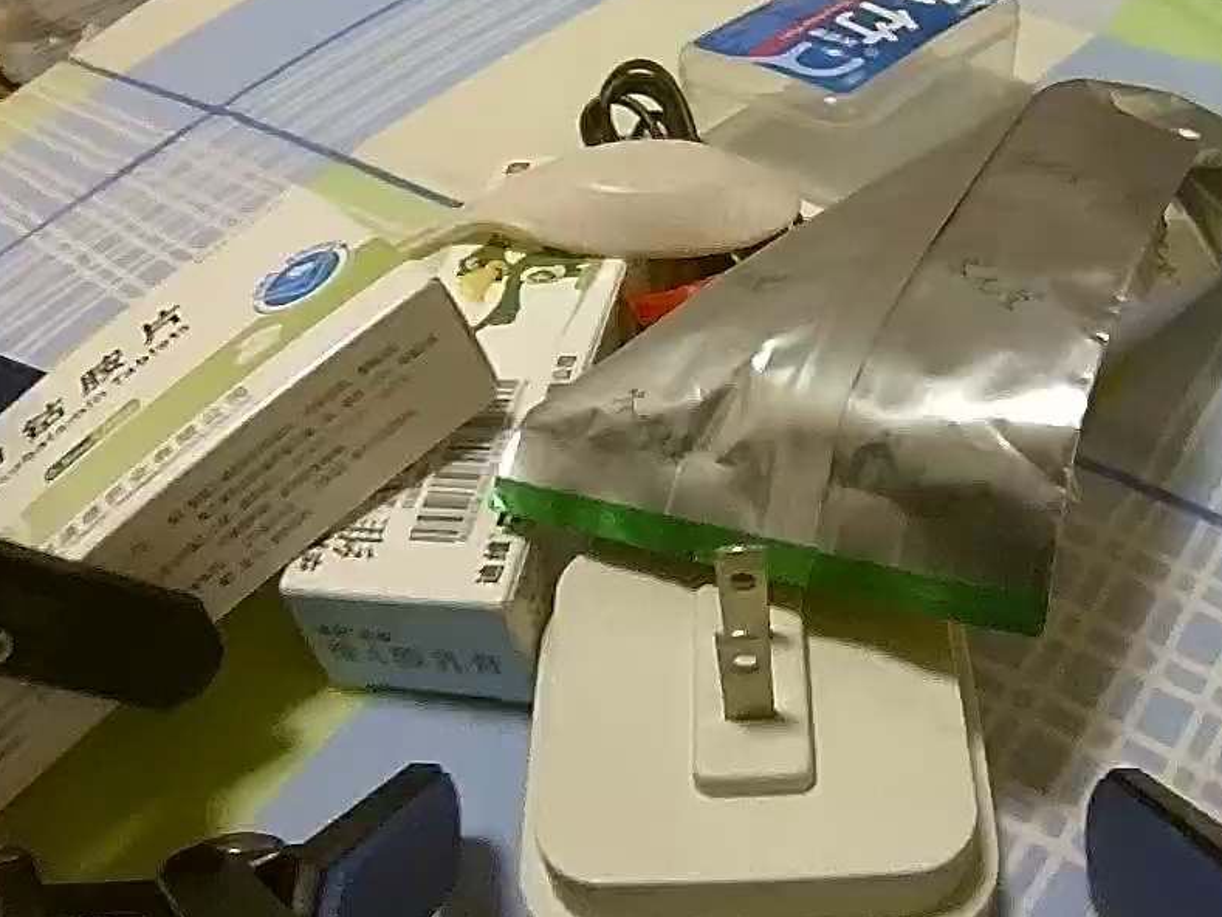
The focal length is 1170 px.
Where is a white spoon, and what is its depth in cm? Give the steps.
Location: (618, 200)
Endpoints: (470, 201), (803, 201)
Apparent span = 803 - 470 = 333 px
Actual span ≈ 6.8 cm
Depth = focal length · actual span / apparent span = 1170 · 6.8 / 333 = 23.9 cm
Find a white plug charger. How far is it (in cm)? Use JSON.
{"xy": [758, 829], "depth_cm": 13.9}
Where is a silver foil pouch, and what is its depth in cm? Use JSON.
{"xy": [866, 350], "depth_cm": 15.5}
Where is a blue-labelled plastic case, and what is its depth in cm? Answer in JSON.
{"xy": [854, 48], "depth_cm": 26.7}
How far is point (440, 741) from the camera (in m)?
0.180
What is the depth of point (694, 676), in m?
0.153
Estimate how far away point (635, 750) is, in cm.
14.7
